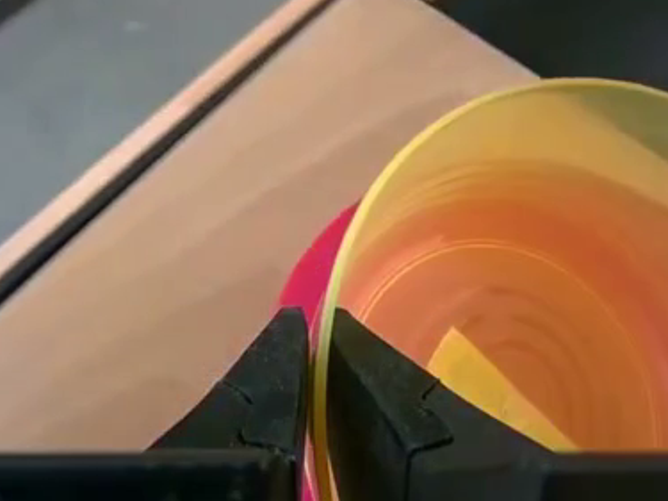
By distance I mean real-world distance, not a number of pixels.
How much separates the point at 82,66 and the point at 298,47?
0.879 meters

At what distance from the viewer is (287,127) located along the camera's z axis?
0.198 m

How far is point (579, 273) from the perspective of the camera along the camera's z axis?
0.158m

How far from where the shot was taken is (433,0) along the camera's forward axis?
27.8 cm

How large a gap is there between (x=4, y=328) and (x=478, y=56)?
186mm

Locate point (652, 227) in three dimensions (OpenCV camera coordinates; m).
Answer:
(0.076, -0.006, 0.150)

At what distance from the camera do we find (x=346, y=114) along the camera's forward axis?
20.1 centimetres

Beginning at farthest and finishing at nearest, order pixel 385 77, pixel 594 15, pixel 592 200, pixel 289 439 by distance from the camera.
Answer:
1. pixel 594 15
2. pixel 385 77
3. pixel 592 200
4. pixel 289 439

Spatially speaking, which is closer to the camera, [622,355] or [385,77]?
[622,355]

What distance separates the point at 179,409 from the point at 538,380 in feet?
0.330

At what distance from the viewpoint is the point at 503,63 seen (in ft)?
0.694

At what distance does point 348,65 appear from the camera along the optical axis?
20.7 centimetres

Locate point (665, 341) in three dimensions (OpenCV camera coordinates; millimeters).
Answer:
(82, 22, 155)

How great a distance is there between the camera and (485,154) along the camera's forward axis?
13.7 centimetres

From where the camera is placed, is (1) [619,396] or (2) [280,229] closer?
(1) [619,396]

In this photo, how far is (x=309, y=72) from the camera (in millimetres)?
205

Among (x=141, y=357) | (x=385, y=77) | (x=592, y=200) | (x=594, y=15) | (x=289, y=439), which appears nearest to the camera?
(x=289, y=439)

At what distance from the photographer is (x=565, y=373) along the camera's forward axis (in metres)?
0.160

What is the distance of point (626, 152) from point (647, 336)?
4.8 centimetres

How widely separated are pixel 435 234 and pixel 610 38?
0.181m

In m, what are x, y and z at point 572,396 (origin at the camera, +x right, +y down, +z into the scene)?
(0.061, 0.038, 0.160)

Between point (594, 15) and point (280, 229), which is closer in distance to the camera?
point (280, 229)

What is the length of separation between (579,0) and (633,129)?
173 millimetres
